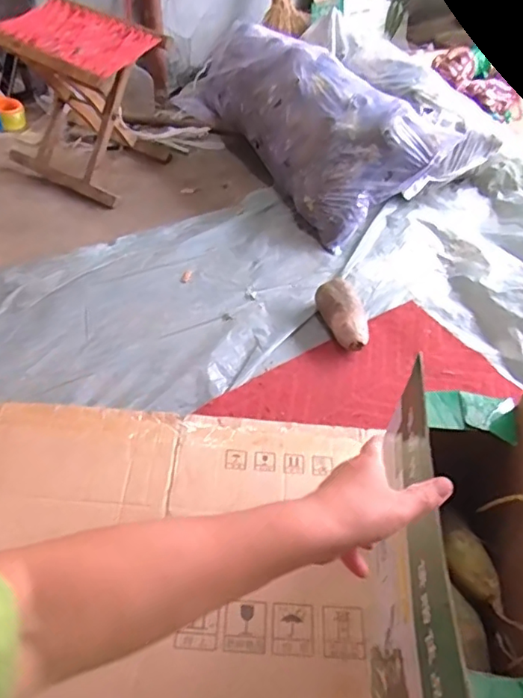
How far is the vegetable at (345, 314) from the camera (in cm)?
105.4
